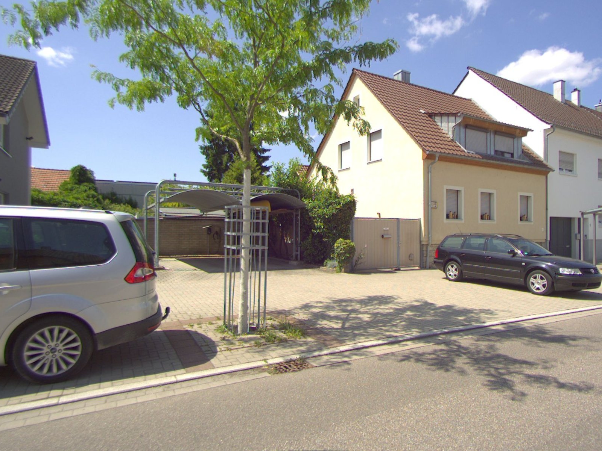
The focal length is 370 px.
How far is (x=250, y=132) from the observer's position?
5674 mm

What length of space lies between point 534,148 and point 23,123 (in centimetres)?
2670

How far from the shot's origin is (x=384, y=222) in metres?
14.9

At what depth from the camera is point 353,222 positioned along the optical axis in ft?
46.6

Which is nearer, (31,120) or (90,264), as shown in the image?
(90,264)

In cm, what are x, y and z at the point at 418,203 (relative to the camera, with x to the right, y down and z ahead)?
(509, -93, 1576)

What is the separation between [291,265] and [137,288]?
1088 centimetres

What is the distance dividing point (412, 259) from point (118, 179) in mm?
39649

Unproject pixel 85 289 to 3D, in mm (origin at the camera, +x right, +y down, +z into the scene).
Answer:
(-2189, 628, 3879)

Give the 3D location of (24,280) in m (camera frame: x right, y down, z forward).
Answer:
(-2.64, 0.51, 3.67)

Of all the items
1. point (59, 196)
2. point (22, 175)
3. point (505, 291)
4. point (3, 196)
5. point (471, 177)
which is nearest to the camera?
point (505, 291)

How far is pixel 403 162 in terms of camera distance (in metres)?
16.5

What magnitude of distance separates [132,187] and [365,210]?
34906 millimetres

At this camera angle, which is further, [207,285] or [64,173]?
[64,173]

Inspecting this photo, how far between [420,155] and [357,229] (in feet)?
14.6

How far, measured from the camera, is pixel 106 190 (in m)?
43.7

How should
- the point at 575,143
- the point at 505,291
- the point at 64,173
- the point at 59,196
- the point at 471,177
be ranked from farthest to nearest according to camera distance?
the point at 64,173, the point at 59,196, the point at 575,143, the point at 471,177, the point at 505,291

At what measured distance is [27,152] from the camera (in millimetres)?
20445

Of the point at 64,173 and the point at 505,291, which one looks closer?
the point at 505,291

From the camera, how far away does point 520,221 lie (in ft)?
61.8

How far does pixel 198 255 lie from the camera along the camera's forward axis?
18.7 m

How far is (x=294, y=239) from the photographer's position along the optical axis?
16.6 meters

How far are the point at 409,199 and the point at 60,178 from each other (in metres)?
35.9
